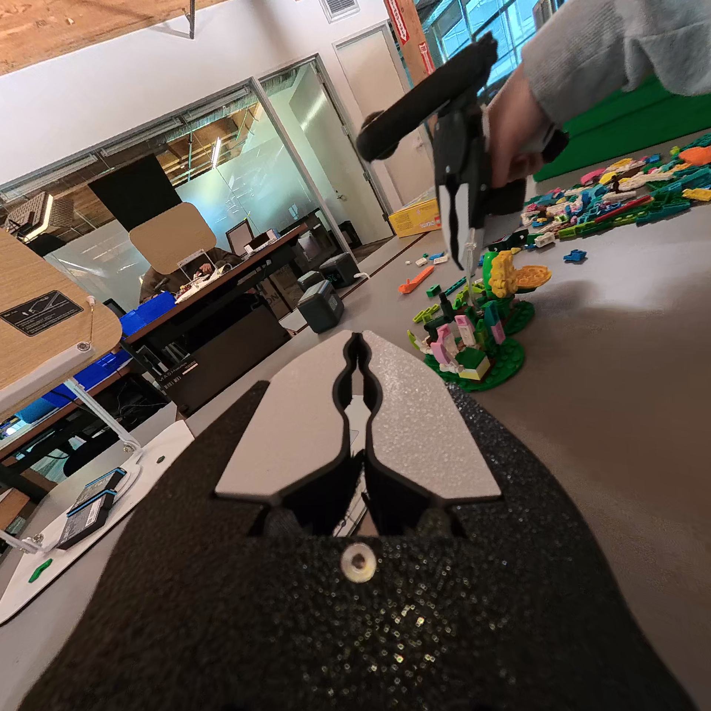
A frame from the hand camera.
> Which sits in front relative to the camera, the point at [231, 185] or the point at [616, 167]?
the point at [616, 167]
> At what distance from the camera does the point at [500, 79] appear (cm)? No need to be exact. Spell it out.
four hundred forty-four centimetres
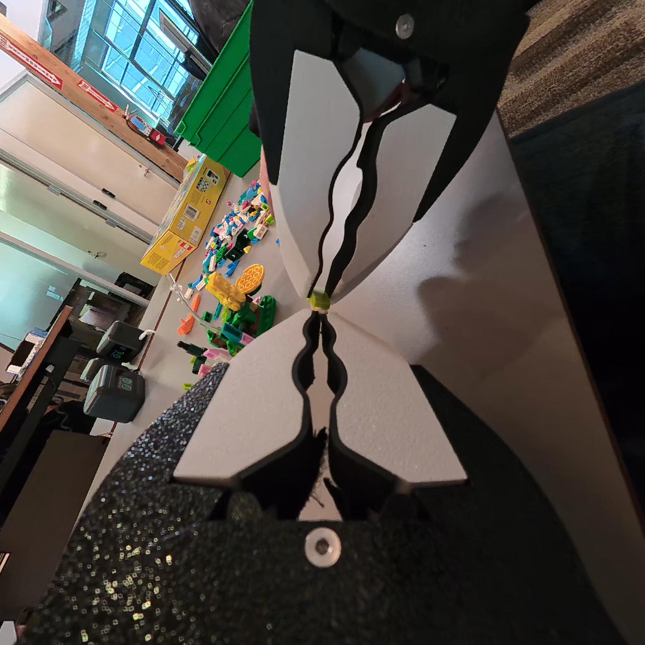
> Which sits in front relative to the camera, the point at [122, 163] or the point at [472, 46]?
the point at [472, 46]
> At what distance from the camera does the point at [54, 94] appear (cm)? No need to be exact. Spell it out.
four hundred three centimetres
